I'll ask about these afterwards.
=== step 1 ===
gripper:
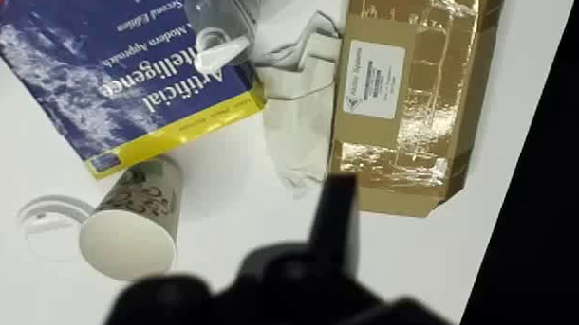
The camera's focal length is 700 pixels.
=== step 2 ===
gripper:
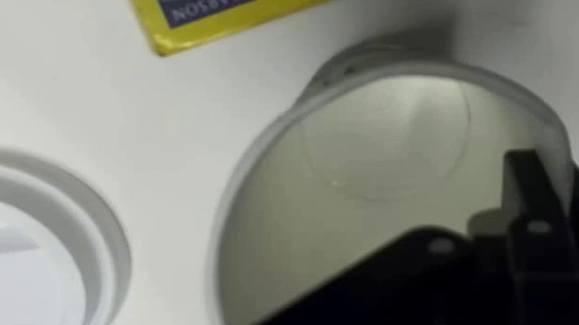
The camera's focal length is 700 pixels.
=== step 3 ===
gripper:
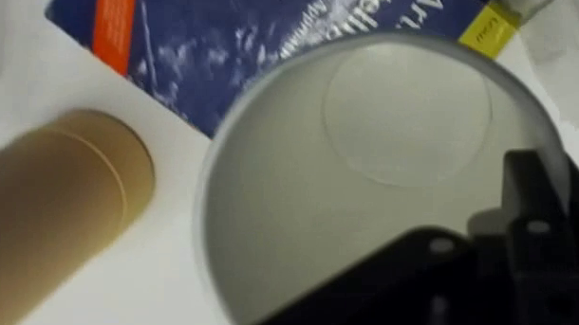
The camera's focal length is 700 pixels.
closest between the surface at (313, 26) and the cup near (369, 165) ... The cup near (369, 165).
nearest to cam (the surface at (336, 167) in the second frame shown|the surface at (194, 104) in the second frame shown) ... The surface at (336, 167) in the second frame shown.
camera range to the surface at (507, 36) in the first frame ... 0.697 meters.
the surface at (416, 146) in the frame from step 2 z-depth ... 0.215 meters.
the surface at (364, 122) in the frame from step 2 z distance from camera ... 0.215 meters.
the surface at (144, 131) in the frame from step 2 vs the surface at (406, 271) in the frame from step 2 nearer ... The surface at (406, 271) in the frame from step 2.
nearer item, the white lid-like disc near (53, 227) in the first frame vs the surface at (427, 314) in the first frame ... The surface at (427, 314) in the first frame.
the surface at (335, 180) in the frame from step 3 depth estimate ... 0.214 meters.
